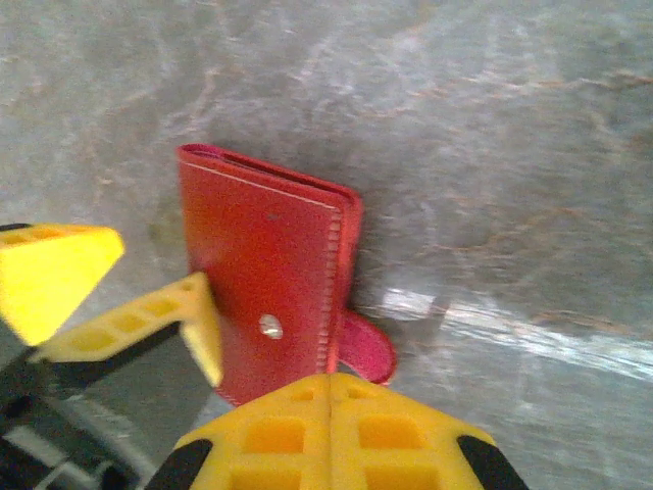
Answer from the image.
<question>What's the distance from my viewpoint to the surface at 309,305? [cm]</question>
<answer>roughly 12.3 cm</answer>
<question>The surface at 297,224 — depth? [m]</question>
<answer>roughly 0.116 m</answer>
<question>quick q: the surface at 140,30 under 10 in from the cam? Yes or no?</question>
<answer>yes</answer>
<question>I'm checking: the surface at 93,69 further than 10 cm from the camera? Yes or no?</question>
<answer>yes</answer>
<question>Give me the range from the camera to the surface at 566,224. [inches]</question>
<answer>roughly 3.6 in</answer>
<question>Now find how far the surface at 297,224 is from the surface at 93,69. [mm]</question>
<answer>roughly 139 mm</answer>
